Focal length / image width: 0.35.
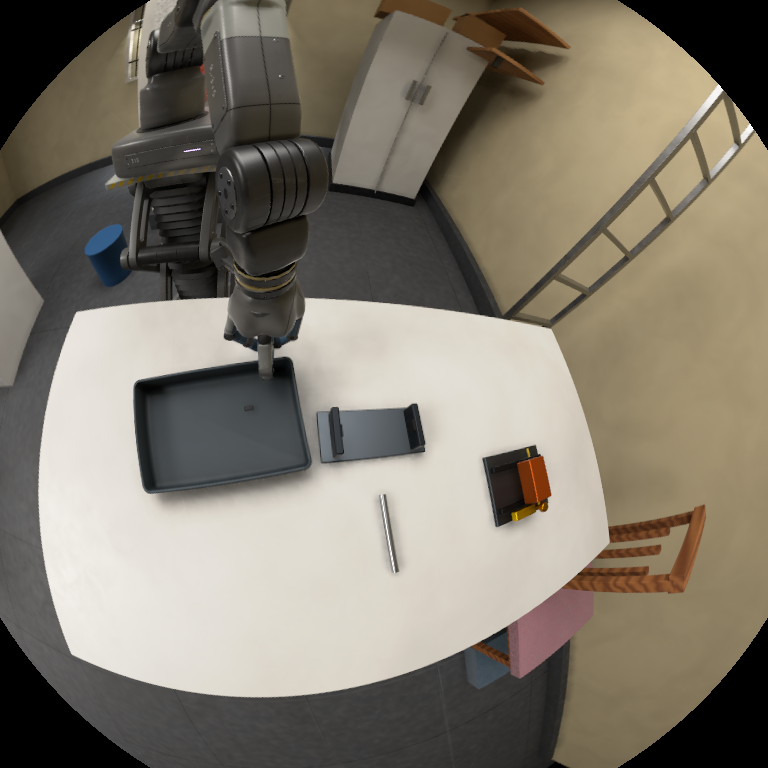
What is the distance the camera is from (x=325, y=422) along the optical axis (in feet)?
1.15

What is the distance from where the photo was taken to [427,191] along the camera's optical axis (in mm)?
2197

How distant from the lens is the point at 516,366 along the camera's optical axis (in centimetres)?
53.8

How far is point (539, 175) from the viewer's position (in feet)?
3.68

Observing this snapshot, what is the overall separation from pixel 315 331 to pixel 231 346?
134mm

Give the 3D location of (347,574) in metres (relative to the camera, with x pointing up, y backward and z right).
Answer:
(-0.242, -0.283, -0.046)

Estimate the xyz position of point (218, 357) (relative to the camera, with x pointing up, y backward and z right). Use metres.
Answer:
(0.039, -0.343, -0.241)

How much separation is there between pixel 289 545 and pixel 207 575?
12.0 cm

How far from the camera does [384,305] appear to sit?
482mm

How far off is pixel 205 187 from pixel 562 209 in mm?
1622

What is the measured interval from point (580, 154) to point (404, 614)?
196.4 centimetres

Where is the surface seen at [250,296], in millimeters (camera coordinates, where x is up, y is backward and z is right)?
(78, -212, -118)

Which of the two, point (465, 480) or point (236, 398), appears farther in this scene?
point (465, 480)

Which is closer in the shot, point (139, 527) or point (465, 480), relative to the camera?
point (139, 527)

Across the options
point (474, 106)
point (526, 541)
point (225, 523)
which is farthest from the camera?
point (474, 106)

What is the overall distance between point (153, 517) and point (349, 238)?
1.81m

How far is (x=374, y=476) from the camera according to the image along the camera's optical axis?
35.0cm

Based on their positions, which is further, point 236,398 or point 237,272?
point 236,398

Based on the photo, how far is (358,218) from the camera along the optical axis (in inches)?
69.59

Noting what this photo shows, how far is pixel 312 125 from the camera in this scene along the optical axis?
2.06 m

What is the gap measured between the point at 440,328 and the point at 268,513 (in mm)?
425

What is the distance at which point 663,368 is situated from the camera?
0.68 meters

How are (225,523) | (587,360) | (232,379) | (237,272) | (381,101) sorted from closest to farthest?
(237,272) < (225,523) < (232,379) < (587,360) < (381,101)
